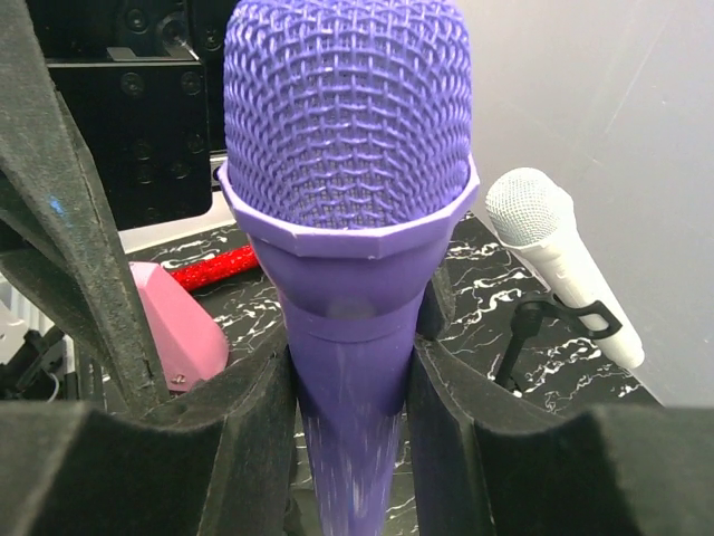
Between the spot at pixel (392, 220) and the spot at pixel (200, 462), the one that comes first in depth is the spot at pixel (200, 462).
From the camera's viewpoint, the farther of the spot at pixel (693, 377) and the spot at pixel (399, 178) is the spot at pixel (693, 377).
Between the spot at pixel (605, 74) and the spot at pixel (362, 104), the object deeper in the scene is the spot at pixel (605, 74).
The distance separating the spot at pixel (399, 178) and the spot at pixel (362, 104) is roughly 1.4 cm.
